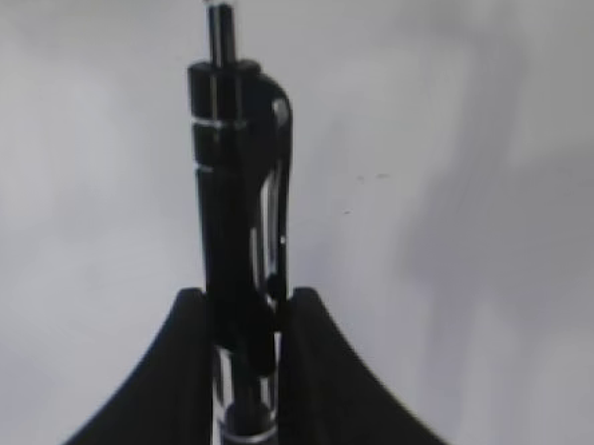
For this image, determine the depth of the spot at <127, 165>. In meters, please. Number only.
0.208
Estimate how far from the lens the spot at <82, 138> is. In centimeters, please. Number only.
20.6
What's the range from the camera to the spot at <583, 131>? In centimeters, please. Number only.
21.4
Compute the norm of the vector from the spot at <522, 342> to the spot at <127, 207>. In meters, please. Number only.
0.136
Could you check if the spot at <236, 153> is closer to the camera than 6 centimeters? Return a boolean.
false
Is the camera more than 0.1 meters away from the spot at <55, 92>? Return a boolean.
true
